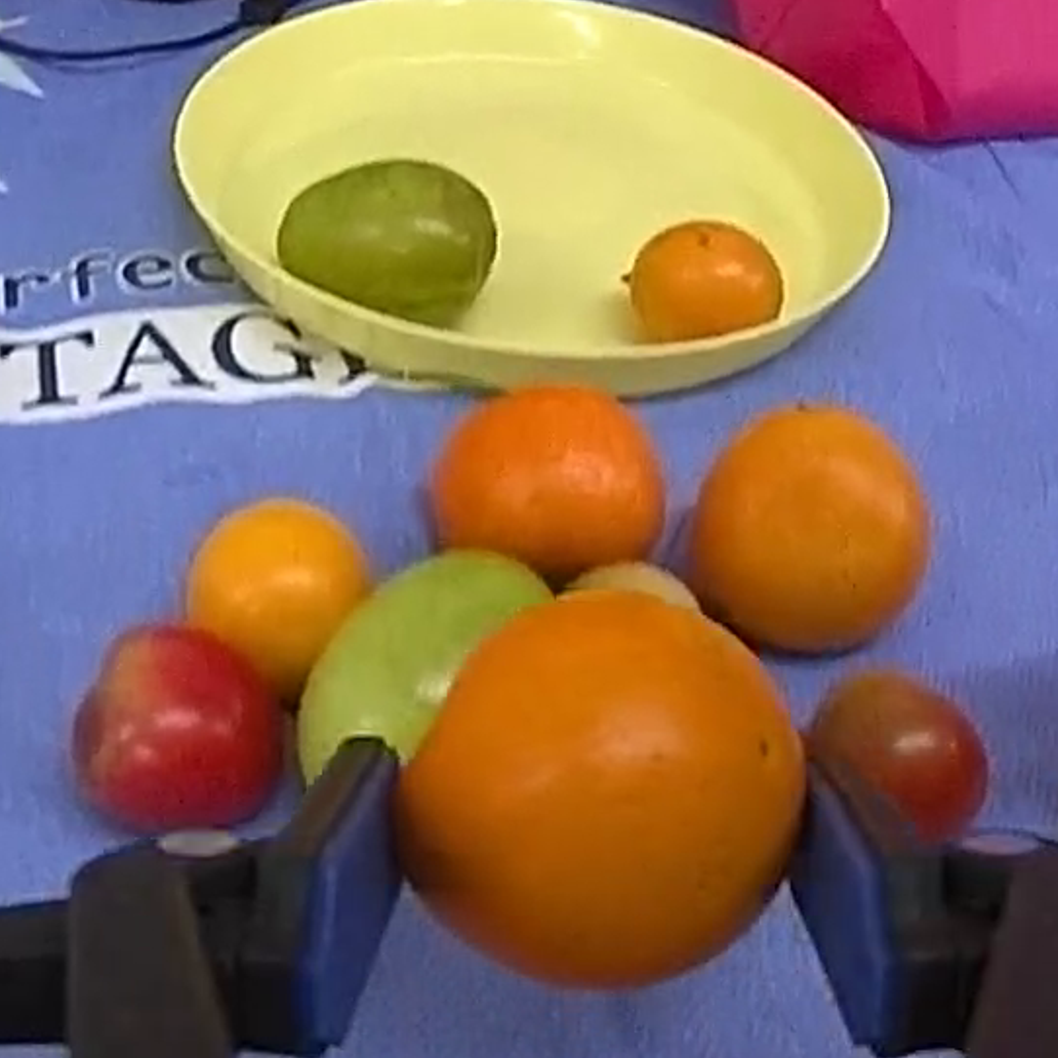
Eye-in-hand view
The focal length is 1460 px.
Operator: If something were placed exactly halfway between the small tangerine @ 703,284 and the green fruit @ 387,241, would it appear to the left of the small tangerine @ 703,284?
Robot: yes
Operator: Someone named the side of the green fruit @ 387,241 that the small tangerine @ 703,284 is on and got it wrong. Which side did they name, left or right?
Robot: left
